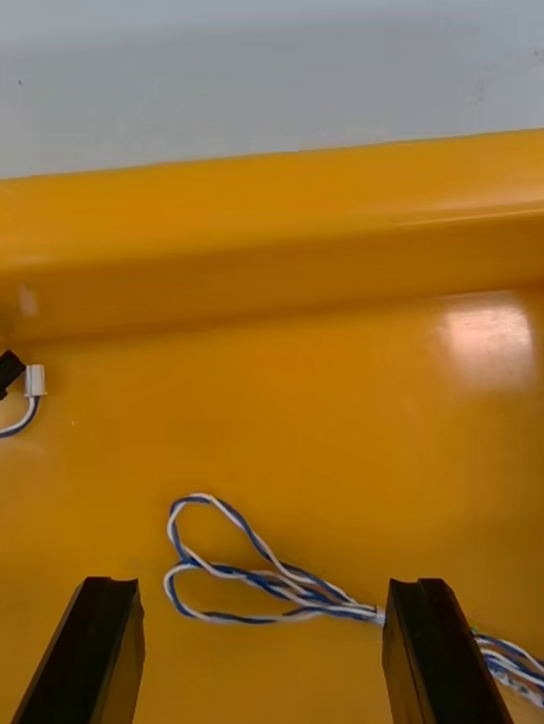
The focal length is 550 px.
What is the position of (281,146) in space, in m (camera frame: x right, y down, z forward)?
(0.003, -0.063, 0.156)

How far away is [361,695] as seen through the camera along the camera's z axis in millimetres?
150

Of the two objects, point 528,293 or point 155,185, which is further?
point 528,293

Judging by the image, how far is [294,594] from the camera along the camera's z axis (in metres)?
0.147

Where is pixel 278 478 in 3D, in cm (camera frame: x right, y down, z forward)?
(0.2, 3.1, 15.0)

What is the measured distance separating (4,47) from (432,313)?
5.69 inches

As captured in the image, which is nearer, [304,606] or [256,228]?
[256,228]

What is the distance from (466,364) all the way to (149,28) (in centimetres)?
13.5

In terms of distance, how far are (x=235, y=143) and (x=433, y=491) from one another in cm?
11.3

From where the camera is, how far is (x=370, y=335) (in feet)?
0.505

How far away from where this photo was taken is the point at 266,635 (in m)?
0.148

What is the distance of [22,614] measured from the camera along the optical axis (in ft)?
0.470

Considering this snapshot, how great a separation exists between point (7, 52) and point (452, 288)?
0.143 metres

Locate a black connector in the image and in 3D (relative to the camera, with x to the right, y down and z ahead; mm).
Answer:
[0,375], at (-69, 4, 139)

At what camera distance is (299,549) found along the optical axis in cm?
15.0

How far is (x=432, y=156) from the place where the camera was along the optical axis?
88 mm

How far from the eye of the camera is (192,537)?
148 mm
